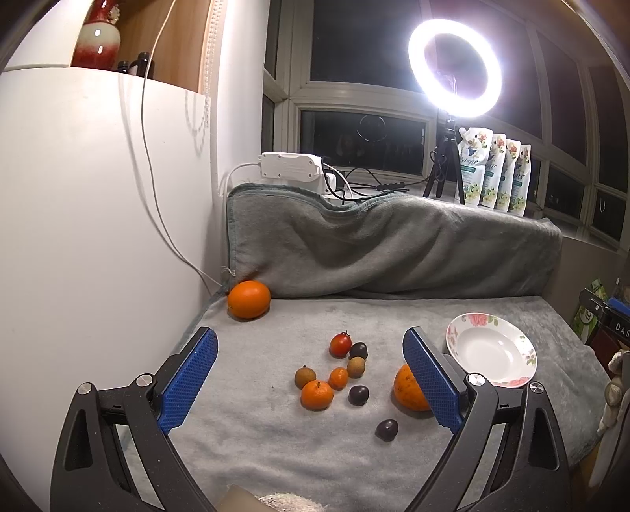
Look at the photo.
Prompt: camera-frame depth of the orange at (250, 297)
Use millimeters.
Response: roughly 388 millimeters

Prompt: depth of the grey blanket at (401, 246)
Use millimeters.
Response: roughly 423 millimeters

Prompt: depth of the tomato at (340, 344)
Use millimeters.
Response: roughly 328 millimeters

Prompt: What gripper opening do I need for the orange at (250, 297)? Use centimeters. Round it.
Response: roughly 7 centimeters

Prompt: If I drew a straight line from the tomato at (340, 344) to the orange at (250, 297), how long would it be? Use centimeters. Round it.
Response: roughly 16 centimeters

